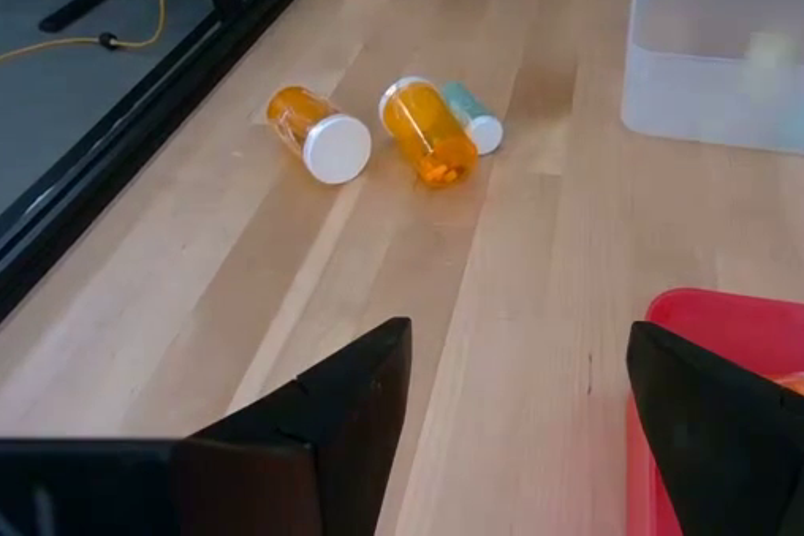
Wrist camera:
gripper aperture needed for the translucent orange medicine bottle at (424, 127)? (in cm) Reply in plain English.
A grasp on the translucent orange medicine bottle at (424, 127) requires a jaw opening of about 3.9cm.

